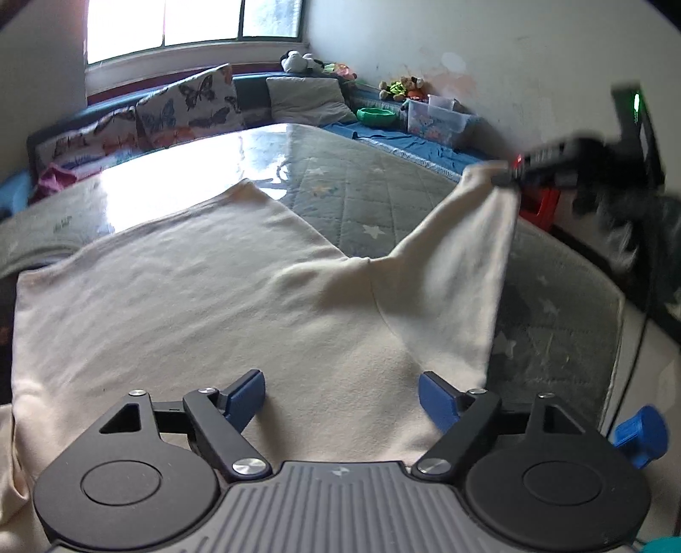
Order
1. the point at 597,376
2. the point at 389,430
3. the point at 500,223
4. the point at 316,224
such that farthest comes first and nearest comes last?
the point at 316,224 > the point at 500,223 > the point at 597,376 > the point at 389,430

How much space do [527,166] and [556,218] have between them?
202.8 cm

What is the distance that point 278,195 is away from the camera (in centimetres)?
34.6

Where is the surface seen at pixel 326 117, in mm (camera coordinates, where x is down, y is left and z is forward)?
(-1274, 109, 1987)

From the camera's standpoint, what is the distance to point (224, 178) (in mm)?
375

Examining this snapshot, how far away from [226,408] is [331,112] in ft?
7.739

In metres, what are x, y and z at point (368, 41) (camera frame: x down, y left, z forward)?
(-2.224, -0.232, 2.075)

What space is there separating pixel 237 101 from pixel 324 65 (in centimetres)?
96.3

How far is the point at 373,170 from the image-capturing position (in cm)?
43.6

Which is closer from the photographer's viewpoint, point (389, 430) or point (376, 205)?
point (389, 430)

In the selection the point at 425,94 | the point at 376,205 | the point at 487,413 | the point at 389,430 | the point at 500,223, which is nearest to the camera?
the point at 487,413

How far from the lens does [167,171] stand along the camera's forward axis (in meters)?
0.396

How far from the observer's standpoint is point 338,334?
0.196 metres

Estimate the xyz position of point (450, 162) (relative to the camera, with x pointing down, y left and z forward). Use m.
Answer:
(-0.752, -0.609, 1.583)

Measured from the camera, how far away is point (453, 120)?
1747 mm

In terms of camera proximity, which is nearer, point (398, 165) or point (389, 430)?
point (389, 430)

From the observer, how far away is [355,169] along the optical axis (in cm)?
43.1

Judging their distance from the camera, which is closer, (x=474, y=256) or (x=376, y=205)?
(x=474, y=256)

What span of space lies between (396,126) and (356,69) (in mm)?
895

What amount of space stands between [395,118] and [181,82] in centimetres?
148.3

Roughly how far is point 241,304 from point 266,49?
3187 millimetres

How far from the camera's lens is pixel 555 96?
1.348 m

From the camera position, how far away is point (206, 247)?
25.1cm
